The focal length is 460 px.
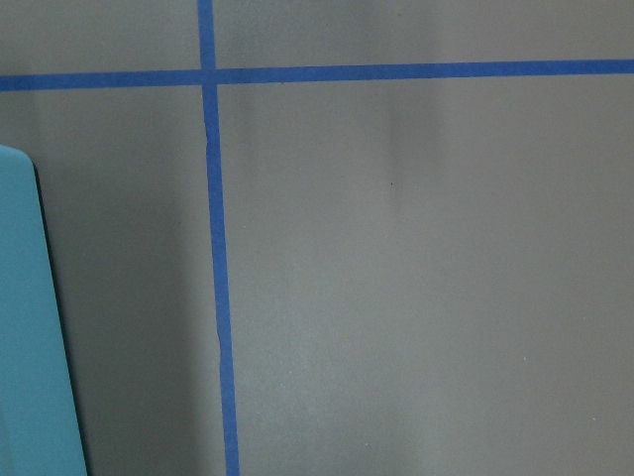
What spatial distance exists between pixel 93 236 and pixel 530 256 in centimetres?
32.2

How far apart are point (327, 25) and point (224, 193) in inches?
5.43

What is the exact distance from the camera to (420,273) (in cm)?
34.3

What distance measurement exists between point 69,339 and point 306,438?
0.192m

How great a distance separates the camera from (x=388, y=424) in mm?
356

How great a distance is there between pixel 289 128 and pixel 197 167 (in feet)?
0.232

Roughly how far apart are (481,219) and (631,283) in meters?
0.131

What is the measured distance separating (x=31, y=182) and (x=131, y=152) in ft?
0.220

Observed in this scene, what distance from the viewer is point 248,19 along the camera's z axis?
0.314 m

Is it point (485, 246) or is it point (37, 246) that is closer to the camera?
point (37, 246)

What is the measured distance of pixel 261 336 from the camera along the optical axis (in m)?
0.341

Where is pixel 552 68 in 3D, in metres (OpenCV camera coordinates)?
(0.170, -0.121, 0.330)

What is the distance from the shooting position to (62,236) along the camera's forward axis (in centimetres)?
32.4

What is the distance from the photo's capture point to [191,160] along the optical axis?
0.323 m

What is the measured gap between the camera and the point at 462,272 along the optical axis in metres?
0.344

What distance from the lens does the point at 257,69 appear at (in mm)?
318

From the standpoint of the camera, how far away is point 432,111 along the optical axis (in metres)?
0.329

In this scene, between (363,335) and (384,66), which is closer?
(384,66)

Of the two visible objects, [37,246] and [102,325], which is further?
[102,325]

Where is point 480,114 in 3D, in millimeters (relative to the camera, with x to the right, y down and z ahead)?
(119, -88, 331)

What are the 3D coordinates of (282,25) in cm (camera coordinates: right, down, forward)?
(-2.4, -14.6, 31.6)
